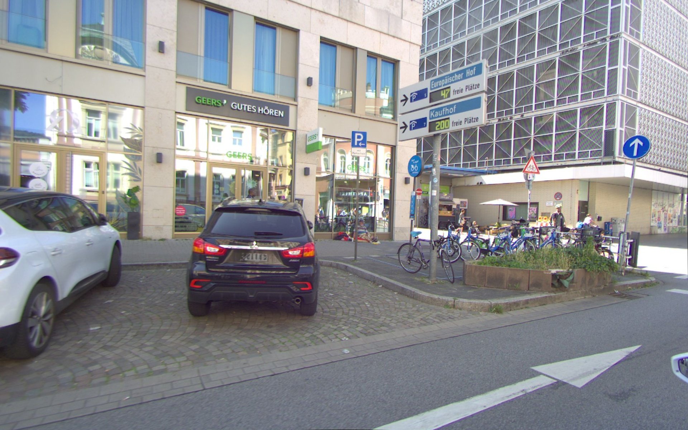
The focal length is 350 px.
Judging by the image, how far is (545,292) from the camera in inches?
263

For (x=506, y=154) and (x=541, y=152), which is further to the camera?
(x=506, y=154)

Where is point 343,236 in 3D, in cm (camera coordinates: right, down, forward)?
(-14, 74, 1435)

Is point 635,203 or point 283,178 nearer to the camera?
point 635,203

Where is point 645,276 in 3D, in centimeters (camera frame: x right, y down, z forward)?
(744, 140, 877)

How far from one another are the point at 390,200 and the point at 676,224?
33481mm

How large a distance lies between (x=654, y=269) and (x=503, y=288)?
7310 millimetres

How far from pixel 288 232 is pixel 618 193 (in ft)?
104

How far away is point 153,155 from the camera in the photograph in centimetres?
1099

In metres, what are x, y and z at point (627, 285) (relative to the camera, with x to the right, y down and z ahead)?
(6.57, 1.52, 8.24)

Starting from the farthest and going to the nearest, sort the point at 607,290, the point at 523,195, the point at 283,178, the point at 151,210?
1. the point at 283,178
2. the point at 523,195
3. the point at 151,210
4. the point at 607,290

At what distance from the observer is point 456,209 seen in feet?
98.8

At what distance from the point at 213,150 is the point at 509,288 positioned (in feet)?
108

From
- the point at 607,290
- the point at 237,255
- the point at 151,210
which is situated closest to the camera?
the point at 237,255

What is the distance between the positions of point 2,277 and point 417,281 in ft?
19.5

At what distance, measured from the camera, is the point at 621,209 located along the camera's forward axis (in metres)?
27.8

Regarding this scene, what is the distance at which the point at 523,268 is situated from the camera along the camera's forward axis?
22.7 ft

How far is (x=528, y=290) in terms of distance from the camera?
671cm

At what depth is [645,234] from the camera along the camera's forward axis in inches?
1048

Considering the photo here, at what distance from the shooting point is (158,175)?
11106 mm

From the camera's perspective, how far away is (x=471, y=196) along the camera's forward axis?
31.7m

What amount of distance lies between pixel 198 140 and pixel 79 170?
32.1 feet

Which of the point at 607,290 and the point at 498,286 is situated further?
the point at 607,290
